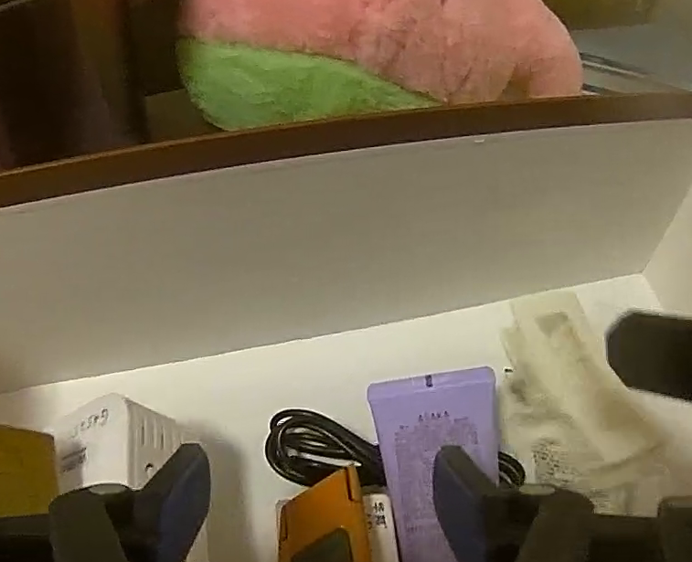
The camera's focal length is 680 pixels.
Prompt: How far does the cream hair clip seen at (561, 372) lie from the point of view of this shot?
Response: Its depth is about 0.252 meters.

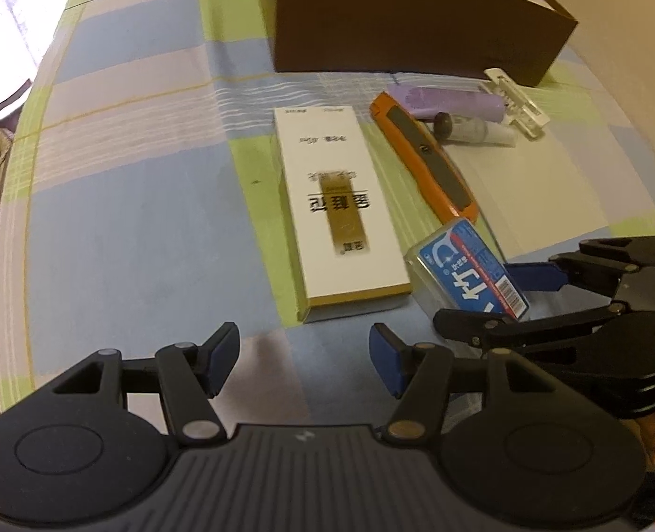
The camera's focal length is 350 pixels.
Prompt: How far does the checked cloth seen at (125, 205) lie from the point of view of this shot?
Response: Its depth is about 0.217 meters.

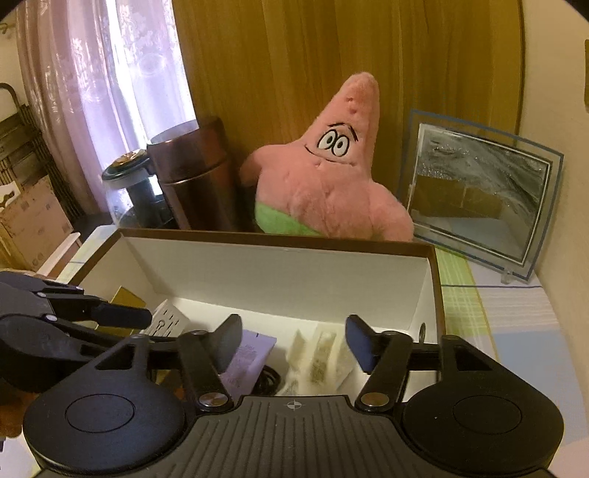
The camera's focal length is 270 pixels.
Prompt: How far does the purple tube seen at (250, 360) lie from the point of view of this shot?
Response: Its depth is about 0.228 meters.

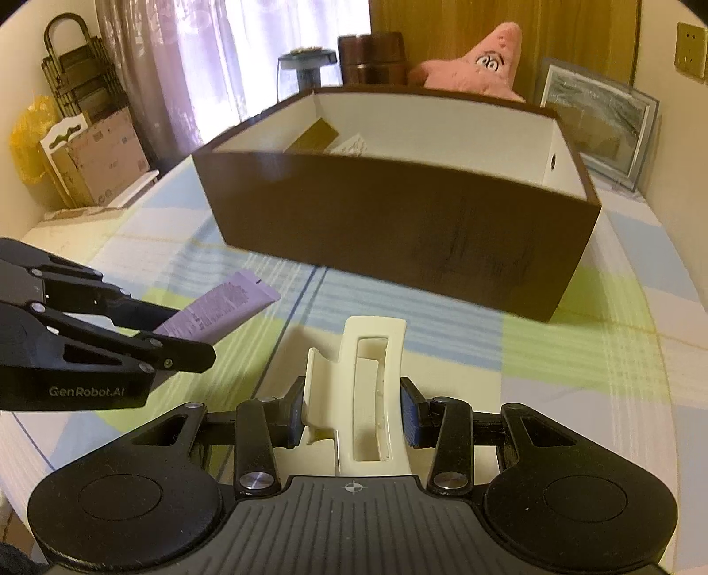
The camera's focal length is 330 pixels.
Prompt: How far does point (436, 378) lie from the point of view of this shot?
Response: Its depth is about 0.226 meters.

